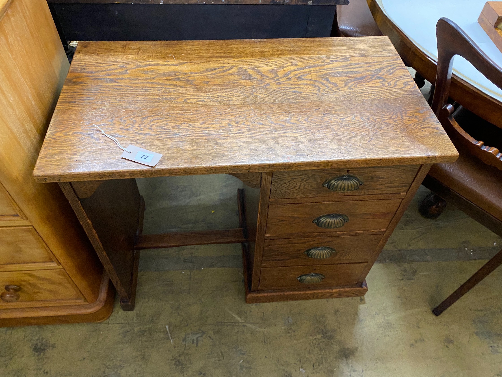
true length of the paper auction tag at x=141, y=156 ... 0.07 m
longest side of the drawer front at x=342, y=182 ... 0.32 m
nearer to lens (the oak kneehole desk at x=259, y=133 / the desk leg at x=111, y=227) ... The oak kneehole desk
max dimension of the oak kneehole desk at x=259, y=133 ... 0.96 m
